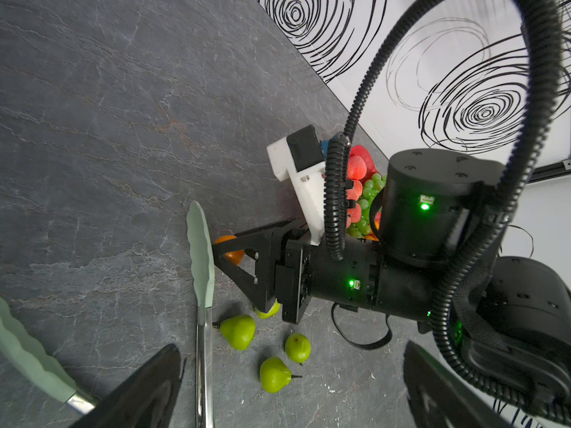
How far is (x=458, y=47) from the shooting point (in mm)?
470

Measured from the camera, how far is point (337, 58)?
51.7 cm

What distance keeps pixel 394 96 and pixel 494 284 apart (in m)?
0.531

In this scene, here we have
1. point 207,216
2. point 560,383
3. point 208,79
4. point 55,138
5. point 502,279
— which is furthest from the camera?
point 208,79

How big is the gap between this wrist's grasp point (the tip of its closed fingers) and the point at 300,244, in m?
0.090

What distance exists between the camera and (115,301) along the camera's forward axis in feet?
0.640

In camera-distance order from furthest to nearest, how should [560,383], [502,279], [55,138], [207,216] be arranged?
[207,216] > [55,138] > [502,279] > [560,383]

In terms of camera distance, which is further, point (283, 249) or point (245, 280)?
point (245, 280)

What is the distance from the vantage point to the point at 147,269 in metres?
0.215

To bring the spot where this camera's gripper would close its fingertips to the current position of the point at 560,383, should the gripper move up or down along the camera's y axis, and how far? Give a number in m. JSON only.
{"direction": "down", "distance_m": 0.032}

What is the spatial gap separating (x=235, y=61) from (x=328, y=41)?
9.92 inches

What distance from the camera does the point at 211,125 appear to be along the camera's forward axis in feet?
0.958

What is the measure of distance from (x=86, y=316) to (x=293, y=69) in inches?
17.40

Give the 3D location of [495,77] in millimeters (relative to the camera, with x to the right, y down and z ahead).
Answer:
(453, -275, 505)

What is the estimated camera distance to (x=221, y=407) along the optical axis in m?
0.234

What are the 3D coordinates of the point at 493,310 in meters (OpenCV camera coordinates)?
(0.134, 0.059, 0.150)

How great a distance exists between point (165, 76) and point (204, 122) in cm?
5.5

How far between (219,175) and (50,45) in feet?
0.538

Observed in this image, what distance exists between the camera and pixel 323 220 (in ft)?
0.663

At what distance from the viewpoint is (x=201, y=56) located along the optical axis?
30.2 centimetres

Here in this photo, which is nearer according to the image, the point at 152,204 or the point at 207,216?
the point at 152,204

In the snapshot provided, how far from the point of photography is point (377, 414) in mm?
413

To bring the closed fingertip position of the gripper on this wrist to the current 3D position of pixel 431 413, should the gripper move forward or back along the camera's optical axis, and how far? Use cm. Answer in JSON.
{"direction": "back", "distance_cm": 1.9}

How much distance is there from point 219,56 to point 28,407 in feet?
1.181

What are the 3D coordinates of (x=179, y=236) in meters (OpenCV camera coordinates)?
(-0.104, 0.021, 0.239)

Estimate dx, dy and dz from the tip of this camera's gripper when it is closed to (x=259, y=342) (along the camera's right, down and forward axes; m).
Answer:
(-0.033, 0.089, 0.184)

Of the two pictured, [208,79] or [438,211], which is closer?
[438,211]
